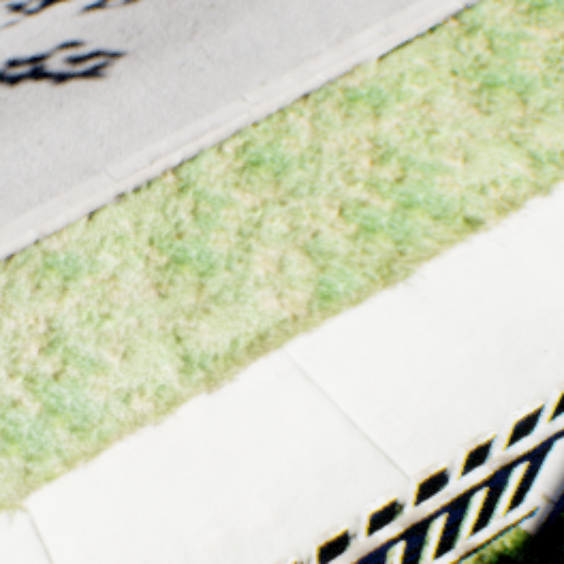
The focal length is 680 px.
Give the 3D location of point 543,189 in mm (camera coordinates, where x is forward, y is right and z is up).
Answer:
(4933, 1567, 533)

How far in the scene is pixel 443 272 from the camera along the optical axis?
14.8 ft

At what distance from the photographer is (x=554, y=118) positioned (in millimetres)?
5397

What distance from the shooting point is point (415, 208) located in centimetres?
490

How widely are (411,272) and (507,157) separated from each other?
1.19 metres

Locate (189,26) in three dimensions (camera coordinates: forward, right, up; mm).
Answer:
(7042, -978, 2442)

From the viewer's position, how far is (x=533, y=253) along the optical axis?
4569 millimetres

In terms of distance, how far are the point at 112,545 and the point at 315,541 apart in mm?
1645

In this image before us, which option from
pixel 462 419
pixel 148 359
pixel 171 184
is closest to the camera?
pixel 462 419

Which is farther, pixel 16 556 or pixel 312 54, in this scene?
pixel 312 54

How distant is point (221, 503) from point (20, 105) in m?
4.65

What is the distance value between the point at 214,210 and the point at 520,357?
87.4 inches

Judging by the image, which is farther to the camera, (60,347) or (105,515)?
(60,347)

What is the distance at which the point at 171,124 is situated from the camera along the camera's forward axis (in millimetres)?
6001

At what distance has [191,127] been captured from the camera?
5.95 meters

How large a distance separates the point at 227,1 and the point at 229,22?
404mm

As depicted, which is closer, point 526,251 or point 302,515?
point 302,515

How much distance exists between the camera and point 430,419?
12.5 feet

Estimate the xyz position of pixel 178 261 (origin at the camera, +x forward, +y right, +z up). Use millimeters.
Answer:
(4723, -735, 127)

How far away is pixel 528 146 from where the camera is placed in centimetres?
522

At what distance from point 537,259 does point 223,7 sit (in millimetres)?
4251

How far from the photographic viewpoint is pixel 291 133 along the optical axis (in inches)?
219

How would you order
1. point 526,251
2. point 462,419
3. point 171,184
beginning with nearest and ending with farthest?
point 462,419 → point 526,251 → point 171,184
